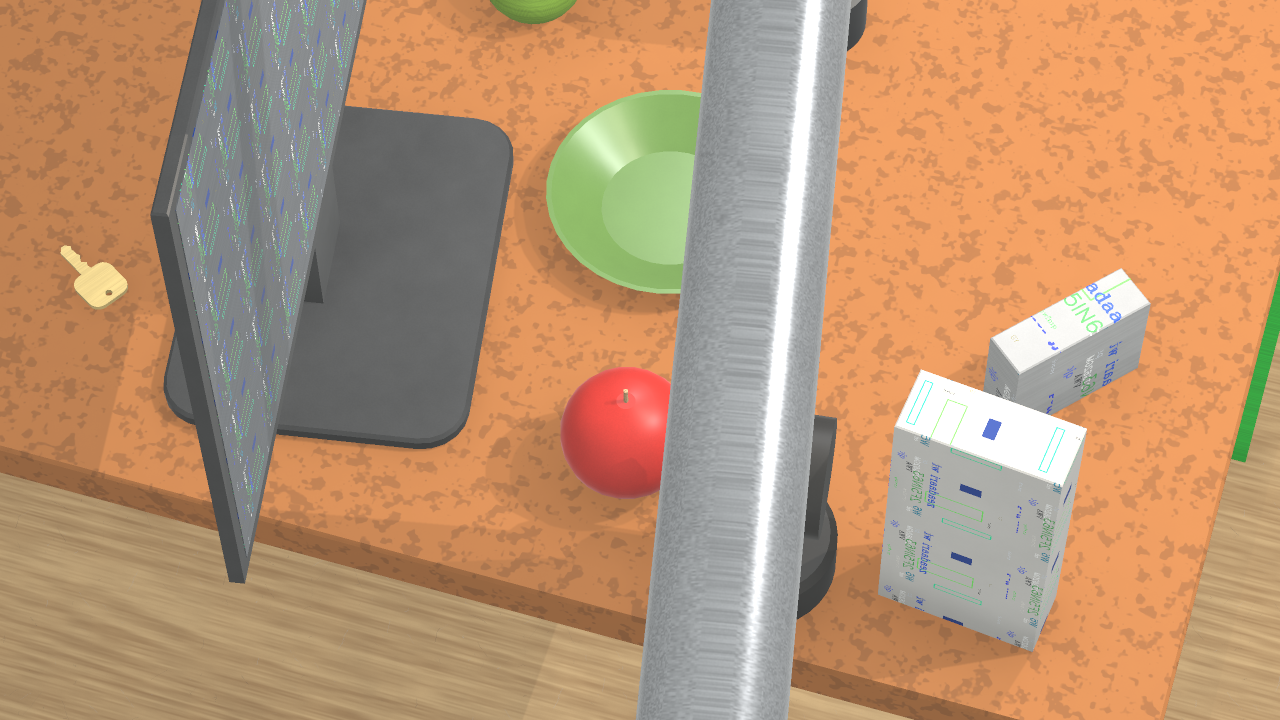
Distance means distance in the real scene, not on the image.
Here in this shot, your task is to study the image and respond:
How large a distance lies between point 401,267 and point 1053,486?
44.3cm

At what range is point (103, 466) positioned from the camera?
198.4 centimetres

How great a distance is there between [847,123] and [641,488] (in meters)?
0.290

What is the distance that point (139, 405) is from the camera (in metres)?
2.004

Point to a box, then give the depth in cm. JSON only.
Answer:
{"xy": [1070, 346], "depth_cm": 194.2}

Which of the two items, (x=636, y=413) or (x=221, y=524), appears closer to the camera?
(x=221, y=524)

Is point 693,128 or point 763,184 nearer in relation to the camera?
point 763,184

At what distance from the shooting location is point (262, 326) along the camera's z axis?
1.788 meters

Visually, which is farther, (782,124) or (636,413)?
(636,413)

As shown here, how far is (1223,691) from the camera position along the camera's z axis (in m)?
2.829

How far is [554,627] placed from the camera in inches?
112.74

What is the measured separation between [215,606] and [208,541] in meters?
0.060

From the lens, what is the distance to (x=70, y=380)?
2.013 metres

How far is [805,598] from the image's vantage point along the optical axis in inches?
75.24

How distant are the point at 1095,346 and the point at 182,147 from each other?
0.601 meters

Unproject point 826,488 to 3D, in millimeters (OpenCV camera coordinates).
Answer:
(95, 66, 1862)

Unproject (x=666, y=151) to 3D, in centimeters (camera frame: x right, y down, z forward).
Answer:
(1.5, -12.0, 208.8)

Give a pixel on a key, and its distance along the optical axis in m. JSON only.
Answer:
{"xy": [95, 280], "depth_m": 2.045}

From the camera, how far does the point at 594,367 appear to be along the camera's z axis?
201.5 cm
